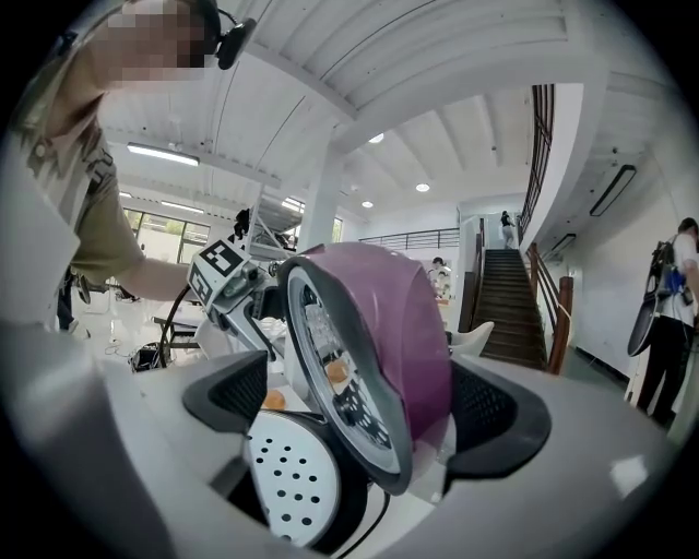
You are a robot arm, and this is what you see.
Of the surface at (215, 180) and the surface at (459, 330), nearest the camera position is the surface at (459, 330).
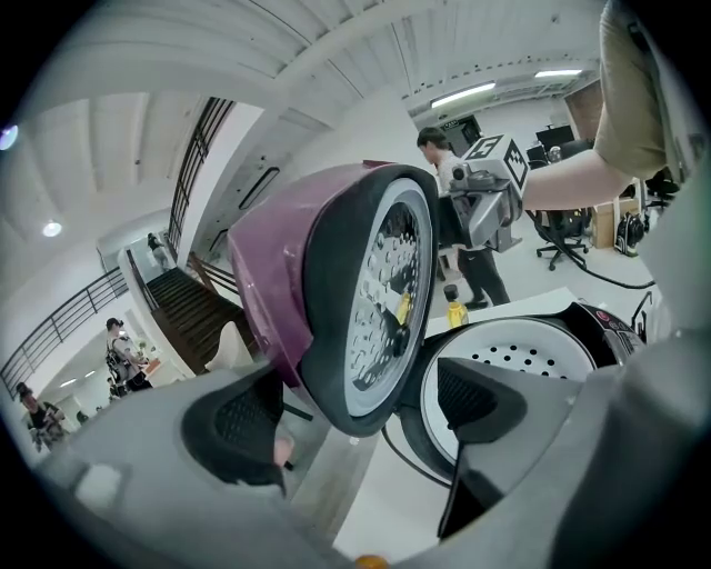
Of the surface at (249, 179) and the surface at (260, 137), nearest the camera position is the surface at (260, 137).
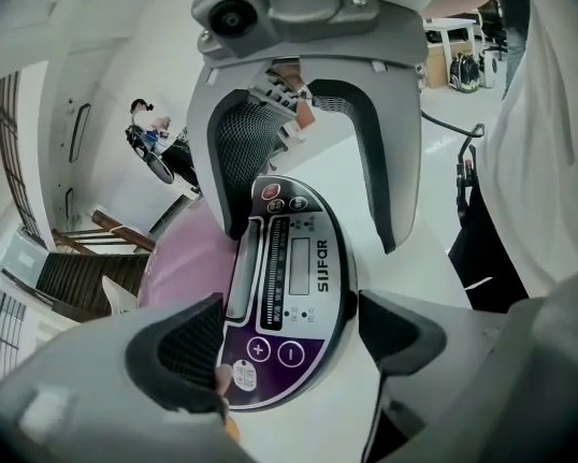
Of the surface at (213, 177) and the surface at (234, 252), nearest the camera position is the surface at (213, 177).
